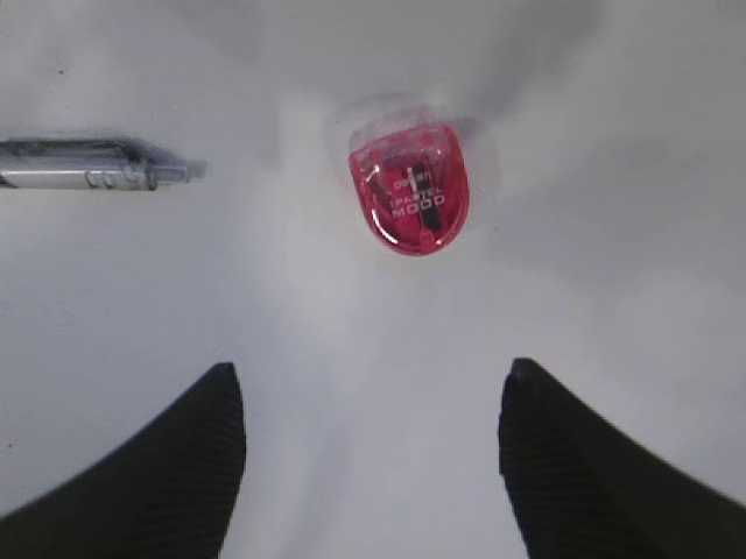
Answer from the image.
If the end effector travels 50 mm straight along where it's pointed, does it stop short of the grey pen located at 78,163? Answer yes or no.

yes

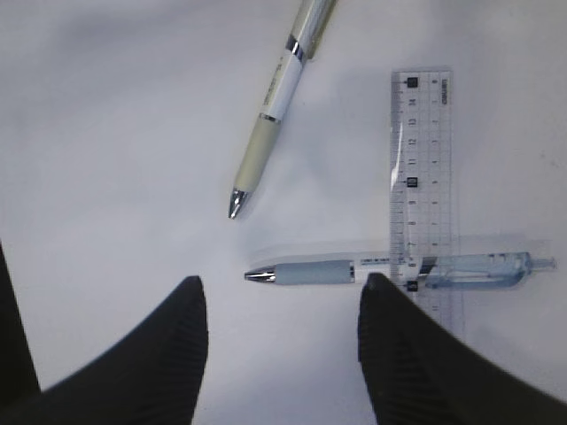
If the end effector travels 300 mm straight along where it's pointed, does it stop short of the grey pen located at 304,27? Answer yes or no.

no

